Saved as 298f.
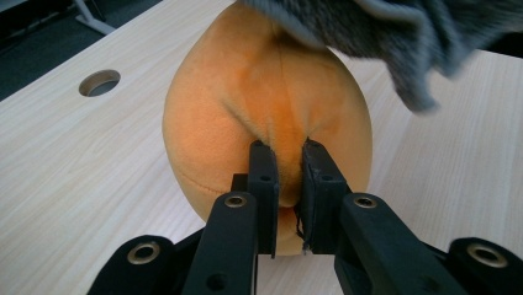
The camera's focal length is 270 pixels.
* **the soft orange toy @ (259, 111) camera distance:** 9.4 cm
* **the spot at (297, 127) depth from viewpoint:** 9.5 cm
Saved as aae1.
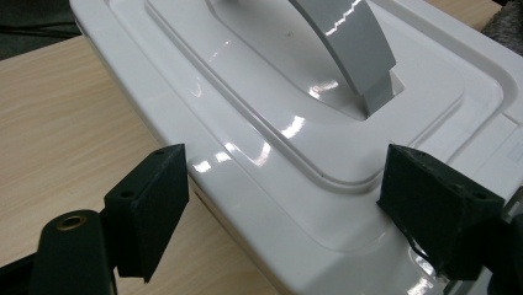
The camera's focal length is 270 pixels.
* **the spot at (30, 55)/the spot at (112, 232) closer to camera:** the spot at (112, 232)
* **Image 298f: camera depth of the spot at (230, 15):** 10.5 cm
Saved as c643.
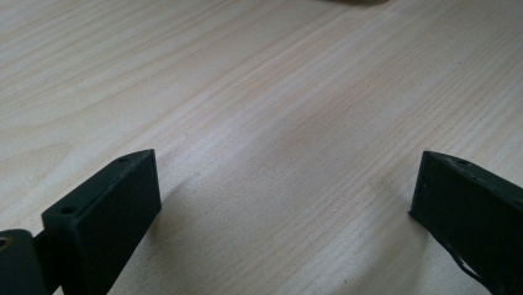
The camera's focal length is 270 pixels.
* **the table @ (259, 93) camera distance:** 12.1 cm
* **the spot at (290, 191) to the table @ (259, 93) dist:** 4.7 cm
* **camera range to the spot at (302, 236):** 9.3 cm
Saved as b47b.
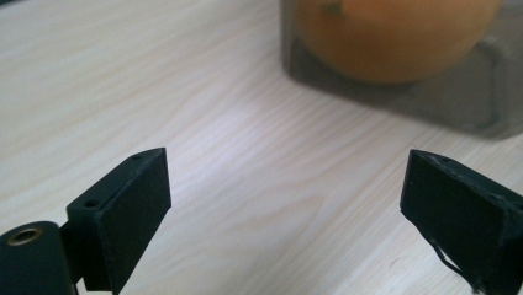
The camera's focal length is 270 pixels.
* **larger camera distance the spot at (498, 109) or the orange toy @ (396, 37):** the spot at (498, 109)
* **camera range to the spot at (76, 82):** 24.2 cm
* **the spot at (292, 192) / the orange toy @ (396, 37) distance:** 12.7 cm
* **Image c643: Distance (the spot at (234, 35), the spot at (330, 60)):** 5.0 cm
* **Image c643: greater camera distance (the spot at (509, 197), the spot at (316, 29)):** the spot at (316, 29)
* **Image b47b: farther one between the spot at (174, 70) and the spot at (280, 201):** the spot at (174, 70)
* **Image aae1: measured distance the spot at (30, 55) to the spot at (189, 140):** 32.8 cm
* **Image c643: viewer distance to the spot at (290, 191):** 10.1 cm
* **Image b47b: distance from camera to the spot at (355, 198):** 19.1 cm
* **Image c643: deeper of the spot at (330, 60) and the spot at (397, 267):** the spot at (330, 60)
